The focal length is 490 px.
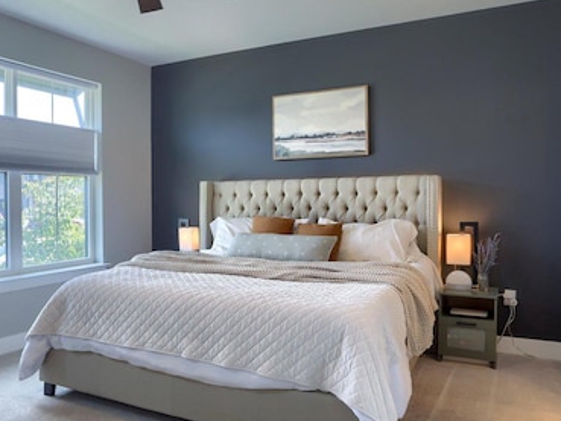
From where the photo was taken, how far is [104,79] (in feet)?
15.2

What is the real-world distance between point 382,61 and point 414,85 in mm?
354

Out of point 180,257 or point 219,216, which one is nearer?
point 180,257

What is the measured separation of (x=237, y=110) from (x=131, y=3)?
1659 mm

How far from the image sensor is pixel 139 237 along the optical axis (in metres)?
5.15

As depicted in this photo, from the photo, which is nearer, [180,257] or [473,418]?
[473,418]

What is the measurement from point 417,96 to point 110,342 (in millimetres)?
3189

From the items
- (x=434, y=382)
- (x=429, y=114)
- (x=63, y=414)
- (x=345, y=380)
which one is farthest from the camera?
(x=429, y=114)

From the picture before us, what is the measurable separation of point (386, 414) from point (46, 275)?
10.3 feet

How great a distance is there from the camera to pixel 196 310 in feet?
8.04

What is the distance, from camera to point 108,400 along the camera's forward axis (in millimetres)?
2851

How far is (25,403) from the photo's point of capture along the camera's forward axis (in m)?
2.76

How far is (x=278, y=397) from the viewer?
2306 millimetres

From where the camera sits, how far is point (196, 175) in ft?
16.9

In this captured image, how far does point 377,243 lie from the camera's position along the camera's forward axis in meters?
3.84

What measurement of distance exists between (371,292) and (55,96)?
11.0 ft

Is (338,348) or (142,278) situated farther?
(142,278)

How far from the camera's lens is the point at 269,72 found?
4.81 metres

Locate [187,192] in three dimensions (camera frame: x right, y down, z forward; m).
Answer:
(-1.01, -0.20, 5.19)

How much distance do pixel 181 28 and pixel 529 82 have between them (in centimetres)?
280

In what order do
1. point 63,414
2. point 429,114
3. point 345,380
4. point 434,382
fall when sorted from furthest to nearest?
point 429,114, point 434,382, point 63,414, point 345,380

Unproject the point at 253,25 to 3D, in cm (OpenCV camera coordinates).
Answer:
(-25, -159, 416)

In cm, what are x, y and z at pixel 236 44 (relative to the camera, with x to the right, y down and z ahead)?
(-44, -161, 469)
